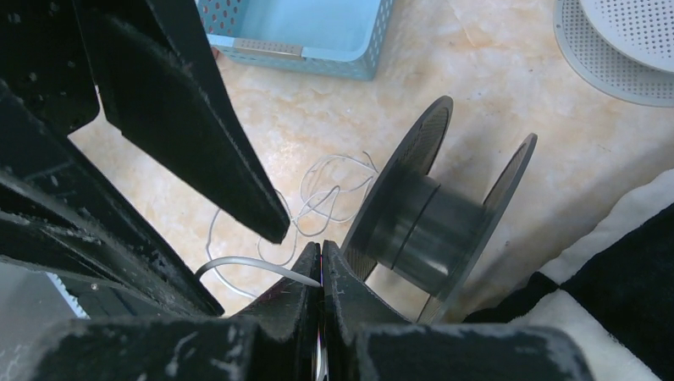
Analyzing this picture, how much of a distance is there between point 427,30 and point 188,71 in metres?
0.389

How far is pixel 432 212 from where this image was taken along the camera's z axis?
258mm

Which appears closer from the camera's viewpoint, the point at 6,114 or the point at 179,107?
the point at 6,114

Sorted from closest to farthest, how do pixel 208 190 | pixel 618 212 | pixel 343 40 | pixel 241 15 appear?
pixel 208 190 → pixel 618 212 → pixel 343 40 → pixel 241 15

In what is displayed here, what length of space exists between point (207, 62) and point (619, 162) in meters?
0.396

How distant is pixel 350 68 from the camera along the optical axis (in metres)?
0.393

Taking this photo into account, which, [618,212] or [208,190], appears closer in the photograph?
[208,190]

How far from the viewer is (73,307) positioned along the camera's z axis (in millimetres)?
493

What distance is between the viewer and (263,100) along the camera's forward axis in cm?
46.3

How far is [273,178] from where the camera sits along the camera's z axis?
445mm

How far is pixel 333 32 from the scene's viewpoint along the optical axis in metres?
0.447

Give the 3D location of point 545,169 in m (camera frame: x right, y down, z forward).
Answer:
(0.208, -0.021, 0.366)

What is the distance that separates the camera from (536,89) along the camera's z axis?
379mm

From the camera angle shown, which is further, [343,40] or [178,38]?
[343,40]

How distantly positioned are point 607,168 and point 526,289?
0.152 m

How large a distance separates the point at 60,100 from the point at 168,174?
1.315 ft

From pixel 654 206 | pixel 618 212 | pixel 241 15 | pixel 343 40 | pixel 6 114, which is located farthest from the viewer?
pixel 241 15

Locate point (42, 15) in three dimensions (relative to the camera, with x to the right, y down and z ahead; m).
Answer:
(-0.077, -0.046, 0.094)

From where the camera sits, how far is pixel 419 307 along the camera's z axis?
37.9cm

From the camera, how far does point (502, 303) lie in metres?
0.316

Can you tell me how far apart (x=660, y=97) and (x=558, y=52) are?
99mm

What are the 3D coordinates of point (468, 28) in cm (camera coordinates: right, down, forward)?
(14.5, -17.9, 40.7)

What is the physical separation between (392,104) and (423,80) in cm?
4.3
